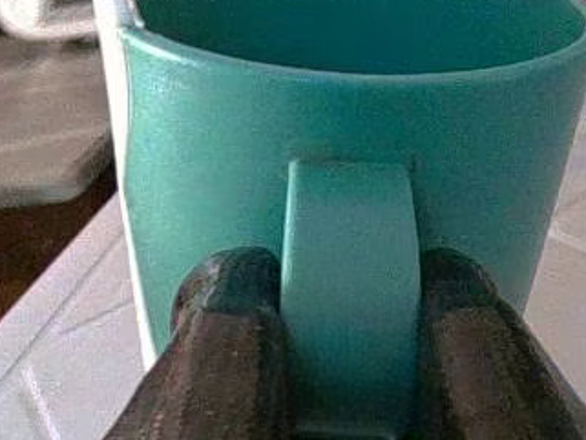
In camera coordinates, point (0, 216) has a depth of 516 mm.
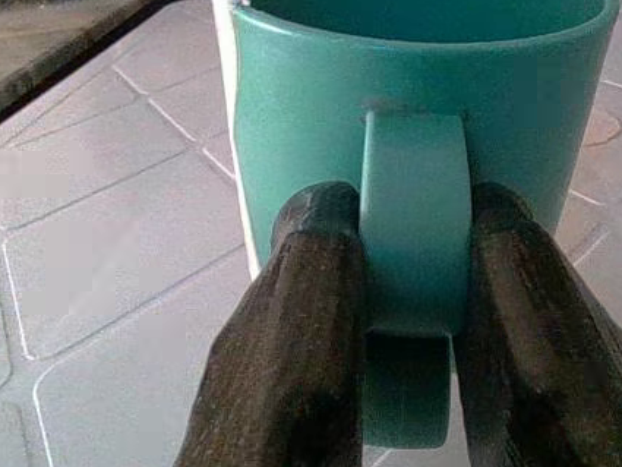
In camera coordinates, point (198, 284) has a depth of 240 mm.
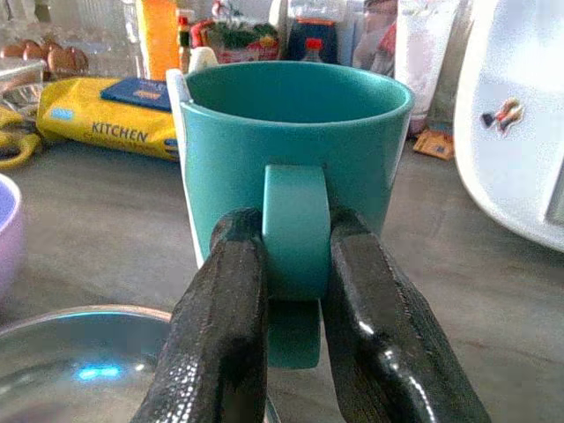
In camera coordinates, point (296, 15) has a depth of 519 mm.
